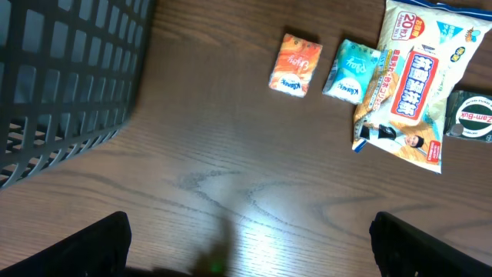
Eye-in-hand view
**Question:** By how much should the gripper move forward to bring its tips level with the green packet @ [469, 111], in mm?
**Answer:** 248 millimeters

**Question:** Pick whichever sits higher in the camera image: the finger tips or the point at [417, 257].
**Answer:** The finger tips

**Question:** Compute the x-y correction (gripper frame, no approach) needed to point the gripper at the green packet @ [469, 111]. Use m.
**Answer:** Right 0.301 meters and down 0.043 meters

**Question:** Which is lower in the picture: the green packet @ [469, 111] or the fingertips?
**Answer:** The fingertips

